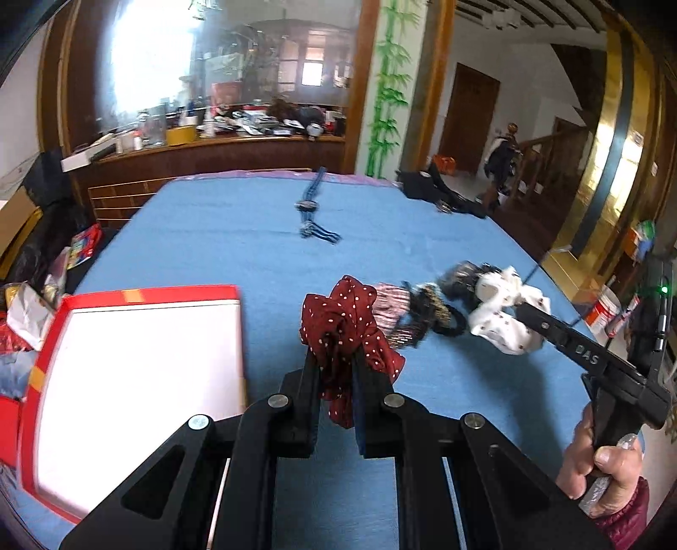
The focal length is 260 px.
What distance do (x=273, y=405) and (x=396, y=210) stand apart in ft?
1.779

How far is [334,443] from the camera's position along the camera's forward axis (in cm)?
19.0

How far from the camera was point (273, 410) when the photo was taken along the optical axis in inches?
2.88

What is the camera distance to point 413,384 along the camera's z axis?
0.242 m

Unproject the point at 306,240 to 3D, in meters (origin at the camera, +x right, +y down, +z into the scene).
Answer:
(-0.049, -0.069, 0.417)

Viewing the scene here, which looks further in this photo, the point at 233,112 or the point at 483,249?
the point at 233,112

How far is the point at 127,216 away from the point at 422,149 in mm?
1158

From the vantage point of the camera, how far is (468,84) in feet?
10.055

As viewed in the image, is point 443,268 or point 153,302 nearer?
point 153,302

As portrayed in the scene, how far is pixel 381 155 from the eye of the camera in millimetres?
934

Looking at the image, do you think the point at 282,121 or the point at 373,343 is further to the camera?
the point at 282,121

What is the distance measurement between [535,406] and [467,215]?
20.43 inches

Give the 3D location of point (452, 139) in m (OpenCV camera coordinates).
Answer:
(2.046, -2.542, 3.757)

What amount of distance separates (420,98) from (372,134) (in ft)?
0.782

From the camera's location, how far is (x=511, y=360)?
0.890ft

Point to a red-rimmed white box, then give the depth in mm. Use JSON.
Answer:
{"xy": [140, 359], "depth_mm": 201}

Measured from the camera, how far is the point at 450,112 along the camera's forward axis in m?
3.434

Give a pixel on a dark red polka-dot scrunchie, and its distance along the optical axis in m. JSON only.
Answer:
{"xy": [343, 325], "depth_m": 0.114}

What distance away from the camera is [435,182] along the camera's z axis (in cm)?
62.8
